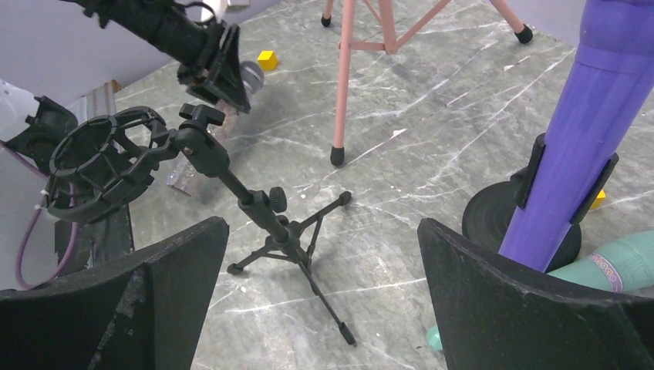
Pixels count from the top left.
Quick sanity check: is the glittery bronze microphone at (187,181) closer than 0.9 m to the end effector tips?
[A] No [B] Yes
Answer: B
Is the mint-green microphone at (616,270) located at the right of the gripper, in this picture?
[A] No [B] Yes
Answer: B
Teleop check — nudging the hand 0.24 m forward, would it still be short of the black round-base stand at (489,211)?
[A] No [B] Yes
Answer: A
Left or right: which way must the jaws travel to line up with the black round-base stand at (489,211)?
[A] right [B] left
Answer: A
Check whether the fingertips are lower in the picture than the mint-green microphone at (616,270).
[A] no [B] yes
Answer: A
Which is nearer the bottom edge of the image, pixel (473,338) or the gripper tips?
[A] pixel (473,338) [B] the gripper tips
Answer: A
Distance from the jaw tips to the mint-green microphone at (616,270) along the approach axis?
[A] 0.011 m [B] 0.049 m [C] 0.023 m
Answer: B
